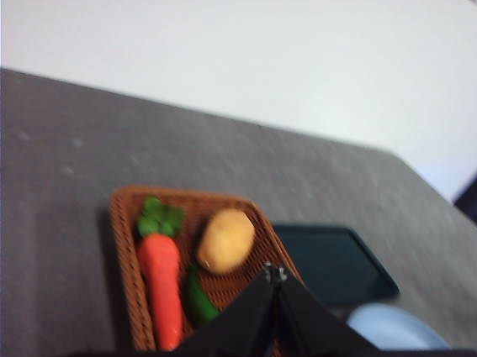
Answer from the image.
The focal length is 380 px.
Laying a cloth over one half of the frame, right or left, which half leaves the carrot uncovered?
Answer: right
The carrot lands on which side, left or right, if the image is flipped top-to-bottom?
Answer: left
